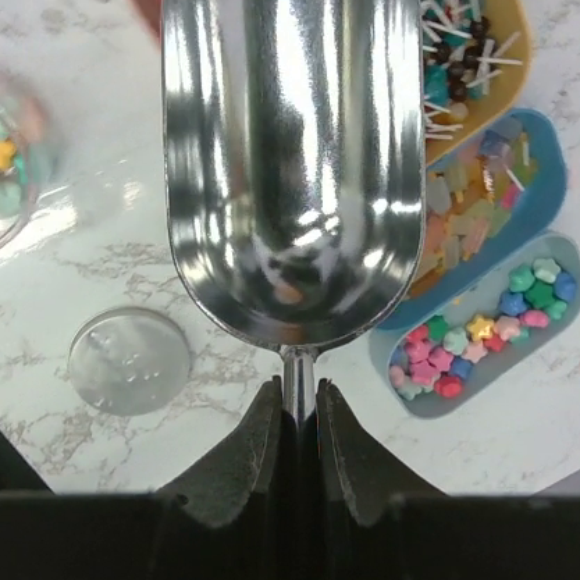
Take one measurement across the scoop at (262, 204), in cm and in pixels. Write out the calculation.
Real size: about 5.6 cm
Edges: (168, 207), (420, 201)
Apparent size = sqrt((420 - 168)^2 + (207 - 201)^2) = 252 px
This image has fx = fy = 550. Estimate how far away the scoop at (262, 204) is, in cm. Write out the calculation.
Distance = focal length * real size / apparent size = 550 * 5.6 / 252 = 12.2 cm
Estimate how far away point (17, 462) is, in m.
0.416
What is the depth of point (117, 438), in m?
0.428
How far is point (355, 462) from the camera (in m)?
0.089
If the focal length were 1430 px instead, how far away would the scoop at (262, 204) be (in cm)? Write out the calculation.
Distance = focal length * real size / apparent size = 1430 * 5.6 / 252 = 31.8 cm
